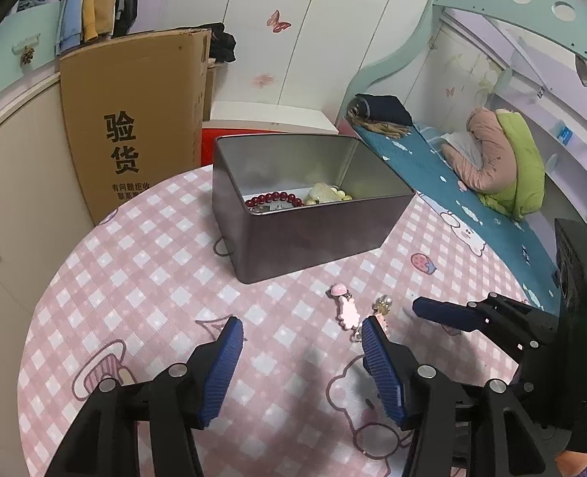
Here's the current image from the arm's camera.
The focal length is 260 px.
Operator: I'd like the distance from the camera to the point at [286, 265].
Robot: ~0.186 m
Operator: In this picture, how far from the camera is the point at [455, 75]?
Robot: ~1.248 m
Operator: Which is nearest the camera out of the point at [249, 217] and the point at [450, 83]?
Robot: the point at [249, 217]
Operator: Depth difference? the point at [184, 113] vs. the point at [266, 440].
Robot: ~0.521 m
